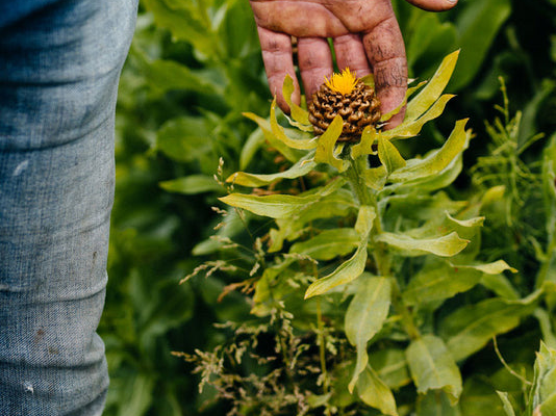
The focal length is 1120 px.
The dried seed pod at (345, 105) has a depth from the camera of 82.3cm.
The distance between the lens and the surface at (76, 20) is 77.2cm.
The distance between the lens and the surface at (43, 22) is 75.9cm.
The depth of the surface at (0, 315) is 81.3cm.
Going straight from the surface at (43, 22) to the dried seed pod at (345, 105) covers 22.1cm.
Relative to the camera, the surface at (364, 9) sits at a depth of 91.0cm.
